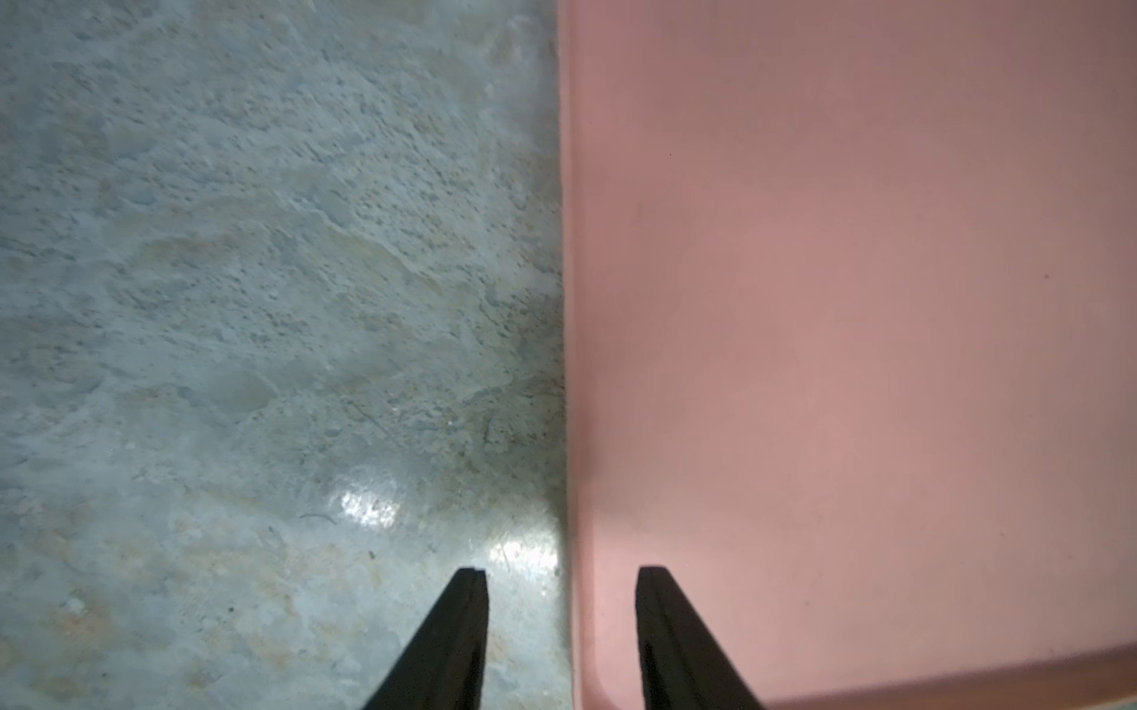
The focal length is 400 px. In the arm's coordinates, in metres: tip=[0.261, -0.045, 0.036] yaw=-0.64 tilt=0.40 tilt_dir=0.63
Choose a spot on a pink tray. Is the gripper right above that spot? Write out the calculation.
Pink tray: at (850, 181)
Spot straight below the gripper: (553, 527)
Error right in the picture ≈ 0.093 m
Error up in the picture ≈ 0.098 m
Picture right, in the arm's axes = (cos(yaw), sin(yaw)) = (cos(-0.64), sin(-0.64)) = (0.802, -0.597)
Picture up, in the arm's axes = (-sin(yaw), cos(yaw)) = (0.597, 0.802)
Move = error right · picture right + error up · picture up = 0.093 · (0.802, -0.597) + 0.098 · (0.597, 0.802) = (0.133, 0.023) m
Target = tip + move = (0.261, -0.045) + (0.133, 0.023) = (0.394, -0.022) m
Distance to move = √(0.133² + 0.023²) = 0.135 m
Lined up (within 0.02 m)? 0.135 ≥ 0.02, so no
